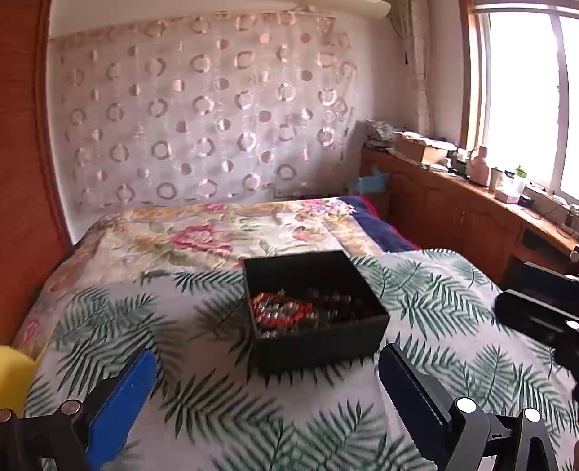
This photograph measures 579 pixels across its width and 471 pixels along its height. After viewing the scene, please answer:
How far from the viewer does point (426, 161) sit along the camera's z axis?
162.9 cm

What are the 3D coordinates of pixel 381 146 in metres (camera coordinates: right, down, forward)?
(0.747, -0.737, 2.087)

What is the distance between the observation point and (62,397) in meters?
0.173

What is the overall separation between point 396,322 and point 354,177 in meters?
2.168

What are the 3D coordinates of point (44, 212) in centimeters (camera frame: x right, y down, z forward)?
(-101.3, -13.8, 81.5)

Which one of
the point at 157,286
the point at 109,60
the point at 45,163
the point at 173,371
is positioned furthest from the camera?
the point at 109,60

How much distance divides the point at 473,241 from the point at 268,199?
155.4 centimetres

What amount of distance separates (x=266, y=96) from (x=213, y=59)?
0.491 metres

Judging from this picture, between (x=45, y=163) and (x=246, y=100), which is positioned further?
(x=246, y=100)

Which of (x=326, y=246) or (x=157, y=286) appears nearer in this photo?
(x=157, y=286)

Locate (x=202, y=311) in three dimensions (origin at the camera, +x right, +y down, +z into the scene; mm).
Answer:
(-106, 92, 318)

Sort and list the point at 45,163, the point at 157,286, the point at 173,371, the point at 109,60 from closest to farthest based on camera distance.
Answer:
the point at 173,371, the point at 157,286, the point at 45,163, the point at 109,60

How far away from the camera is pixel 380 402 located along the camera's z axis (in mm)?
213

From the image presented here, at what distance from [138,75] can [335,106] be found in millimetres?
1514

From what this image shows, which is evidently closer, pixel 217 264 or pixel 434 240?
pixel 217 264

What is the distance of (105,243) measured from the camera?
0.964m

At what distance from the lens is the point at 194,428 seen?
0.180 meters

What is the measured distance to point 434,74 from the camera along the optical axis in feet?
5.665

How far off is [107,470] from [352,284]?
320 mm

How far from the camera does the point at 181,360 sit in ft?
0.813

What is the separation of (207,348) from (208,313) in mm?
59

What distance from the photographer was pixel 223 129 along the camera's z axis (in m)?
1.907

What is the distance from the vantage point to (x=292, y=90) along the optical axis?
1.903 m
